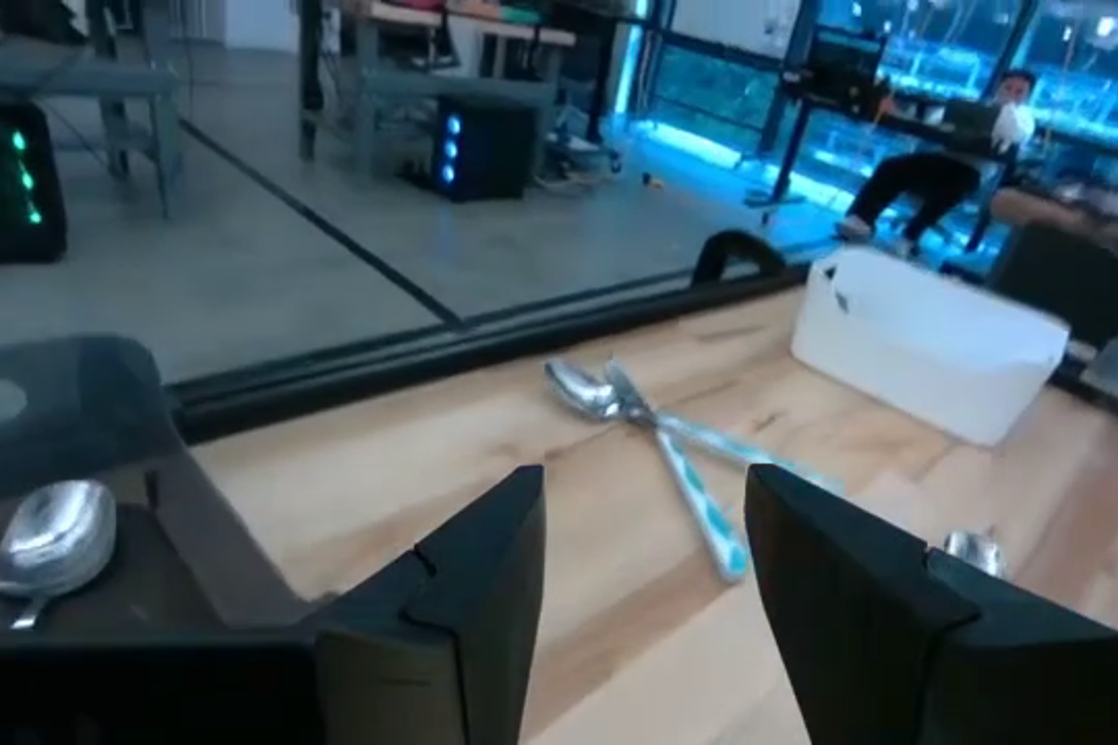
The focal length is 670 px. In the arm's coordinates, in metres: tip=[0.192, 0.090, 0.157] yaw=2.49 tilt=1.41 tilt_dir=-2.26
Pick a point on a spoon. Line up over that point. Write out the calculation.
Spoon: at (52, 541)
Spot straight below the gripper: below the image
Offset right in the image: about -0.186 m
Offset up in the image: about 0.107 m
Image right, in the arm's axes = (cos(yaw), sin(yaw)) = (cos(2.49), sin(2.49)) = (-0.795, 0.606)
Image up, in the arm's axes = (-sin(yaw), cos(yaw)) = (-0.606, -0.795)
Move = offset right * image right + offset up * image up = -0.186 * (-0.795, 0.606) + 0.107 * (-0.606, -0.795) = (0.083, -0.198) m
Goal = tip + move = (0.192, 0.090) + (0.083, -0.198) = (0.275, -0.108) m
Distance to move = sqrt(0.083^2 + (-0.198)^2) = 0.215 m
Lined up before the move (within 0.02 m)? 0.215 >= 0.02, so no
